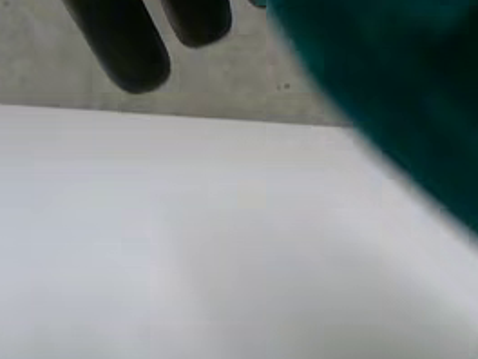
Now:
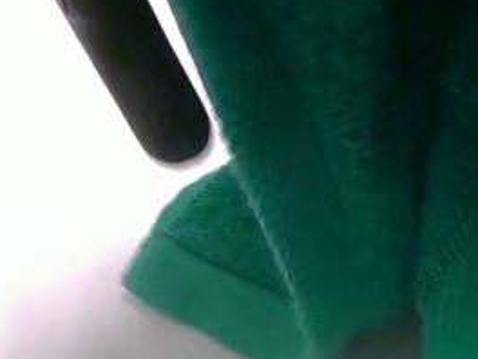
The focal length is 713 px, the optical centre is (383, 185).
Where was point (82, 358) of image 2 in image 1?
out of view
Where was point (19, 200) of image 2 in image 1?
out of view
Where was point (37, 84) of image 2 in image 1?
out of view
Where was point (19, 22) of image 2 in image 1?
out of view
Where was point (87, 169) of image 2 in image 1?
out of view
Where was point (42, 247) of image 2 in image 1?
out of view
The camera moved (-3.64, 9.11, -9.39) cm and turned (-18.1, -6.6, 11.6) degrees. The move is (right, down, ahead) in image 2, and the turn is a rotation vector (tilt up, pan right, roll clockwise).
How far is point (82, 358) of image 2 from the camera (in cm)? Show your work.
Match in image 1: out of view, so can't triangulate
Depth ~ 31.4 cm
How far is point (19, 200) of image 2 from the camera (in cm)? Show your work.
Match in image 1: out of view, so can't triangulate
Depth ~ 37.7 cm
